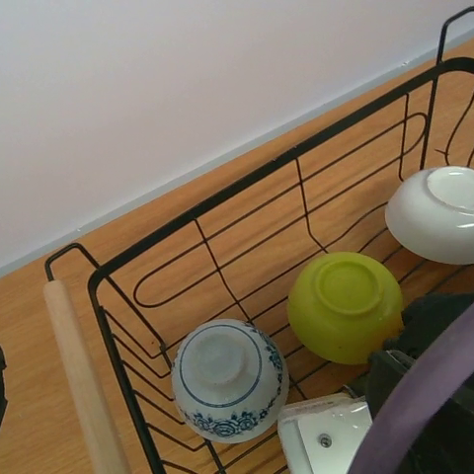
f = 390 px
TCP to the white bowl @ [229, 374], side/vertical/depth components? Use centimeters. Right 3.6 cm, down 18.3 cm, forward 17.6 cm
How far is the matt yellow-green bowl @ [346, 296] from the end of the gripper fingers? Use centimeters. 29.7 cm
